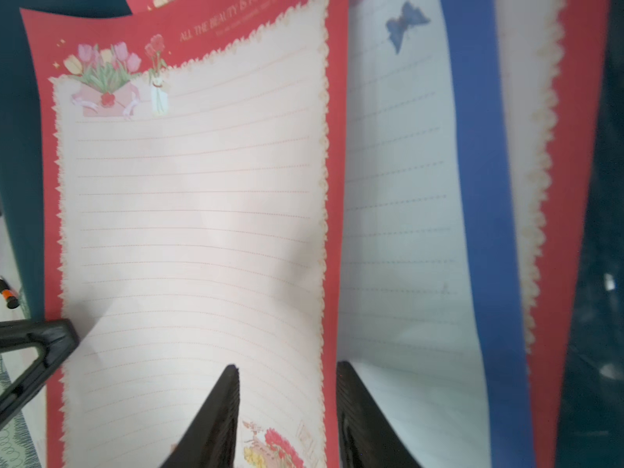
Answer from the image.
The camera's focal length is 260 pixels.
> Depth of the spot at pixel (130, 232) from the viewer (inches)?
5.3
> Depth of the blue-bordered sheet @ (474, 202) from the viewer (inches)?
3.2
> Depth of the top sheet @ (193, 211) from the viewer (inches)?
5.0
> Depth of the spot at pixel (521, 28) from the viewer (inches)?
2.7
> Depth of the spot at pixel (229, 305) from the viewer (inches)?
5.2
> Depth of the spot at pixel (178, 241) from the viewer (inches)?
5.2
